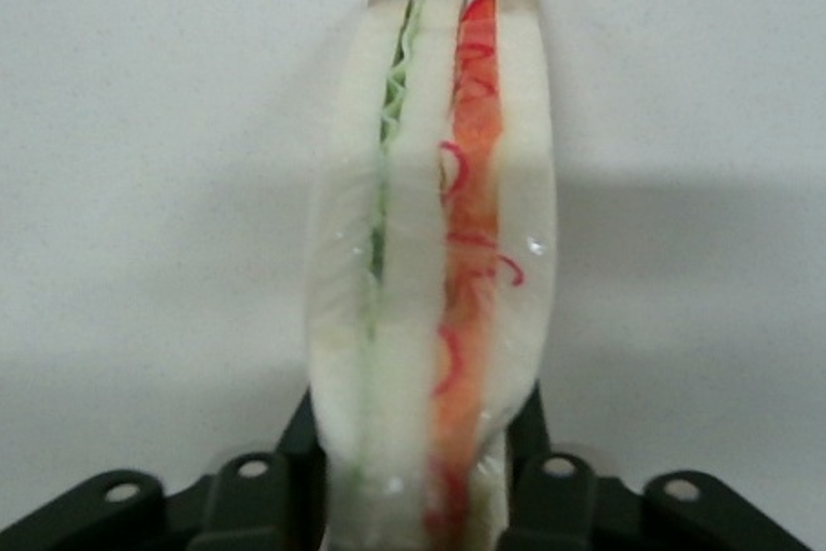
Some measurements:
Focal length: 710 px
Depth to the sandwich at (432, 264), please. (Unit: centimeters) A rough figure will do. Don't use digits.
thirteen centimetres
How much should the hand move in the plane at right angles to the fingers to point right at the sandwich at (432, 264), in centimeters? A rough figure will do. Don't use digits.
right: zero centimetres / up: four centimetres
